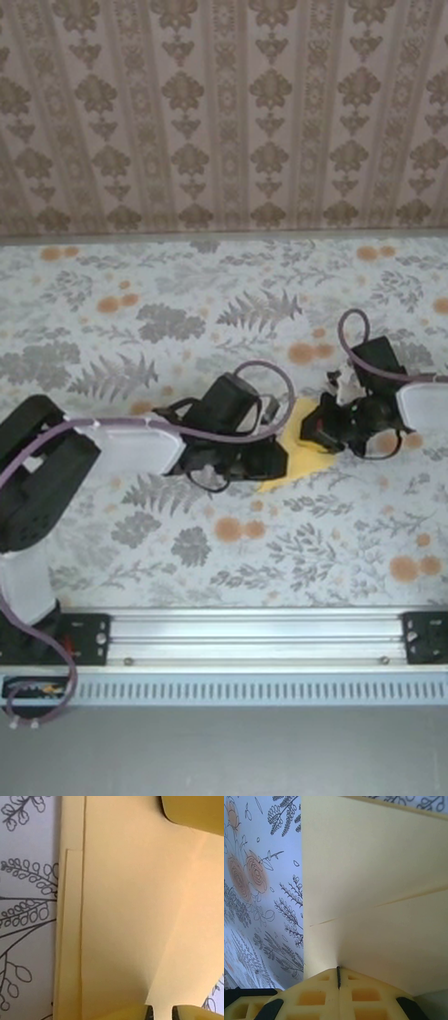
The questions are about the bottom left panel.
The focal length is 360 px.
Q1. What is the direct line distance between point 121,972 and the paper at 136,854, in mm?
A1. 32 millimetres

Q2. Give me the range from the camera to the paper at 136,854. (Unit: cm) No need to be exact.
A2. 9 centimetres

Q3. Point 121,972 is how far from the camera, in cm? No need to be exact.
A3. 10 centimetres

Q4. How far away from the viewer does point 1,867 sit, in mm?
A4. 77 millimetres

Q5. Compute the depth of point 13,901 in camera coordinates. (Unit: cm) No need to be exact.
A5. 8 centimetres

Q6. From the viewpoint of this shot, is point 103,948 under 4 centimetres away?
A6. no

